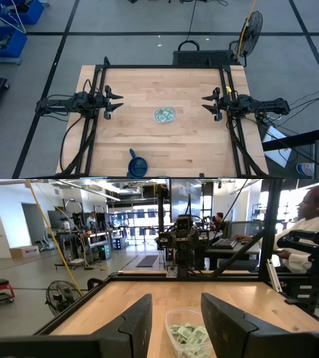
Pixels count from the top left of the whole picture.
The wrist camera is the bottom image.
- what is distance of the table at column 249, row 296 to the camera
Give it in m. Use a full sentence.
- In camera coordinates, the table at column 249, row 296 has a depth of 0.60 m.
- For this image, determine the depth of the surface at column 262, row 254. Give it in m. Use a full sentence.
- Seen from the camera, the surface at column 262, row 254 lies at a depth of 0.70 m.
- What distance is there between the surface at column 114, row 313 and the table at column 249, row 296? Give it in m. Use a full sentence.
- Measured point to point, the surface at column 114, row 313 and the table at column 249, row 296 are 0.49 m apart.
